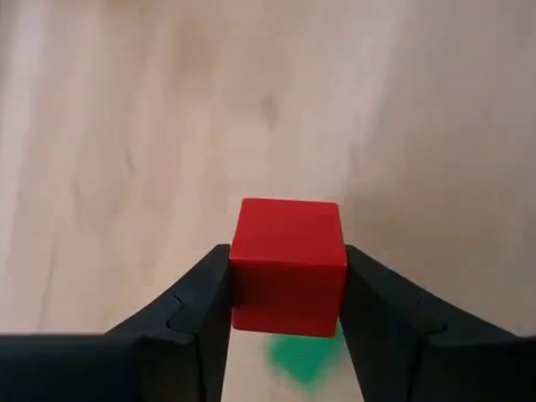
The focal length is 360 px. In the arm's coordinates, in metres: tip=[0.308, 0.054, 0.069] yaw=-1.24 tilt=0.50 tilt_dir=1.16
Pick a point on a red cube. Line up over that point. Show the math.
Red cube: at (287, 266)
Spot straight below the gripper: (282, 267)
Offset right in the image: about 0.008 m
Offset up in the image: about 0.004 m
Image right, in the arm's axes = (cos(yaw), sin(yaw)) = (cos(-1.24), sin(-1.24)) = (0.325, -0.946)
Image up, in the arm's axes = (-sin(yaw), cos(yaw)) = (0.946, 0.325)
Move = offset right * image right + offset up * image up = 0.008 * (0.325, -0.946) + 0.004 * (0.946, 0.325) = (0.006, -0.006) m
New position = tip + move = (0.308, 0.054) + (0.006, -0.006) = (0.314, 0.048) m
Distance to move = sqrt(0.006^2 + (-0.006)^2) = 0.008 m
Lined up before the move (within 0.02 m)? 0.008 < 0.02, so yes
